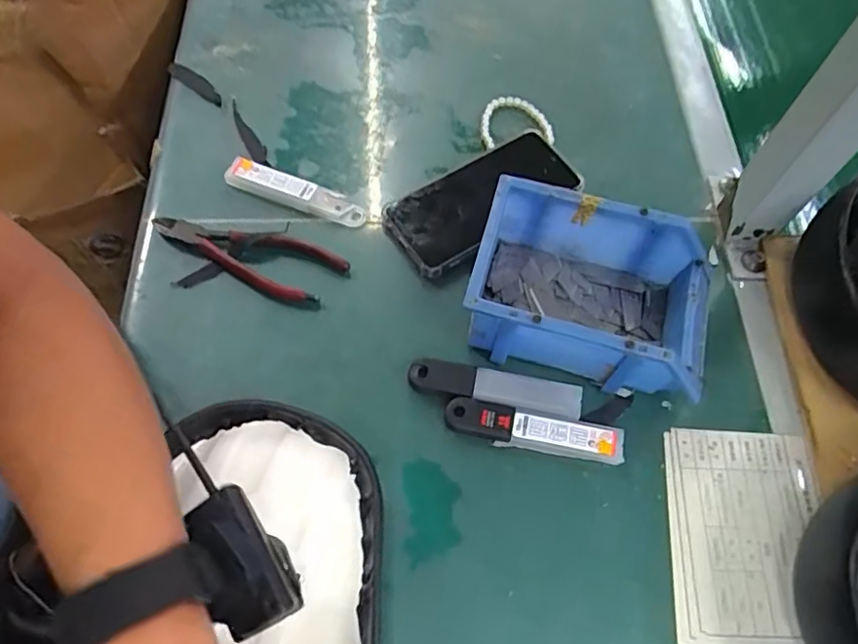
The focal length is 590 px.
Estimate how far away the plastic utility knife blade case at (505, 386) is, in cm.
44.2
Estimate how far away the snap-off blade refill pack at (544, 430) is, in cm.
42.8
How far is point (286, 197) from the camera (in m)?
0.504
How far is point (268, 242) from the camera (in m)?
0.478
